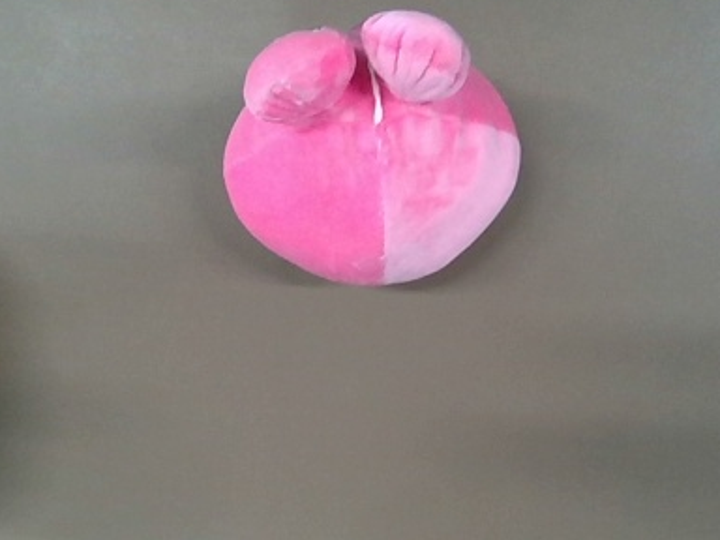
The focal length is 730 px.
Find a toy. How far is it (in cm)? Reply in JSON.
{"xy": [370, 160], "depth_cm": 39.3}
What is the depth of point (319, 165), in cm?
40.2
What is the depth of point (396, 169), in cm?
39.7
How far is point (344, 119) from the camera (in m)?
0.385
